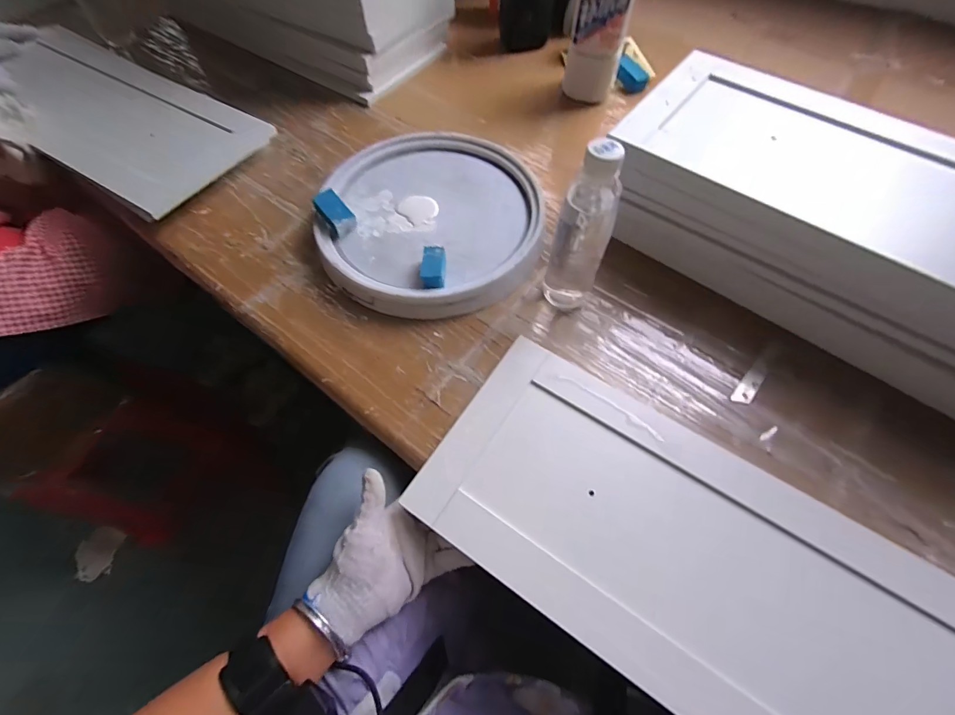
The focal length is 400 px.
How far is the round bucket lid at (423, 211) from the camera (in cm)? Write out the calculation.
Endpoints: (313, 226), (545, 226)
Real span ≈ 31.1 cm
Span in pixels = 545 - 313 = 232 px
Depth = focal length * real span / span in pixels = 400 * 31.1 / 232 = 53.6 cm
